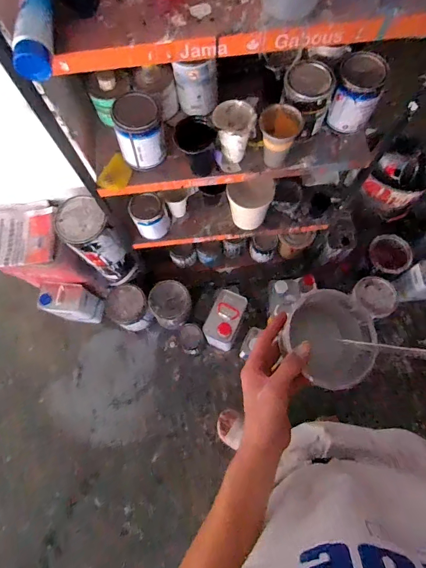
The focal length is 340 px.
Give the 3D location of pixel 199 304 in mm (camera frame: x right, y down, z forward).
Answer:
(-58, 87, 1430)

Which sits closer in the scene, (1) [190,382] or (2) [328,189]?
(2) [328,189]

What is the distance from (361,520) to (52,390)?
1.392 metres

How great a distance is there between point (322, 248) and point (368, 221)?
22.7cm

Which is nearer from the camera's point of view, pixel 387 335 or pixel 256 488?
pixel 256 488

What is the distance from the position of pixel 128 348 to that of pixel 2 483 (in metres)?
0.707

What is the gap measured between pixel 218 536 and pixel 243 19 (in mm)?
659

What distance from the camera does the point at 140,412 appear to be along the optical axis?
1.415m

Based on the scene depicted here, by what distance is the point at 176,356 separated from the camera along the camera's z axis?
1442 millimetres

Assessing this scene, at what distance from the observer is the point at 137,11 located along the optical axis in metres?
0.502

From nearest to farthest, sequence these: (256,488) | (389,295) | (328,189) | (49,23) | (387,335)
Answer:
1. (256,488)
2. (49,23)
3. (328,189)
4. (389,295)
5. (387,335)

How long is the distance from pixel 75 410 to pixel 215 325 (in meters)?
0.705

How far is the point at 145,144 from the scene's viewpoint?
74.1 centimetres

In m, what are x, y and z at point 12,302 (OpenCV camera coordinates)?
(-0.866, 0.078, 1.480)

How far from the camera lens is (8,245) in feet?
3.421

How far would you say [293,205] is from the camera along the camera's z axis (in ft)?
3.476

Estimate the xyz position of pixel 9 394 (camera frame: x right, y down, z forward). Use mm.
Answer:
(-835, 456, 1408)

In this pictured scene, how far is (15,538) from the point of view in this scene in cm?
127.6

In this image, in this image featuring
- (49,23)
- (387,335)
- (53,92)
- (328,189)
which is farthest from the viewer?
(387,335)

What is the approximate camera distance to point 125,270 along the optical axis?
1.293m

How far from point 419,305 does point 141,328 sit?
119.5 cm

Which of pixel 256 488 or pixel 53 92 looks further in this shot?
pixel 53 92

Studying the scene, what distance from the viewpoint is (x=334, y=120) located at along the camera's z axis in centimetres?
79.9
